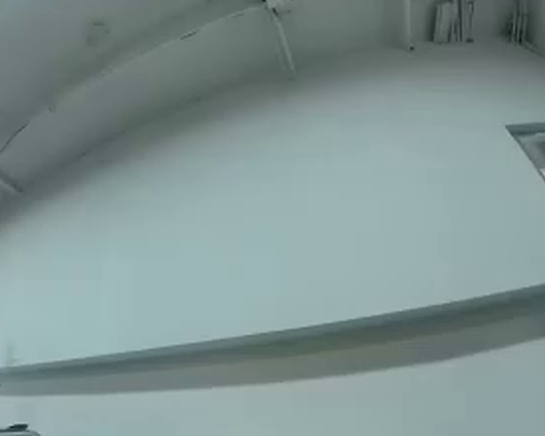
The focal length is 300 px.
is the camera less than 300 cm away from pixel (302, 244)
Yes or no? yes
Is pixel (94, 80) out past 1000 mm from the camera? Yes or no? yes
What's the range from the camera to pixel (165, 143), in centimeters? 176.6 cm
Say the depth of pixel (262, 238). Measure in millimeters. 1207 mm
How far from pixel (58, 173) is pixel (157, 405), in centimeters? 195.8 cm
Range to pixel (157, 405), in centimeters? 98.0 cm
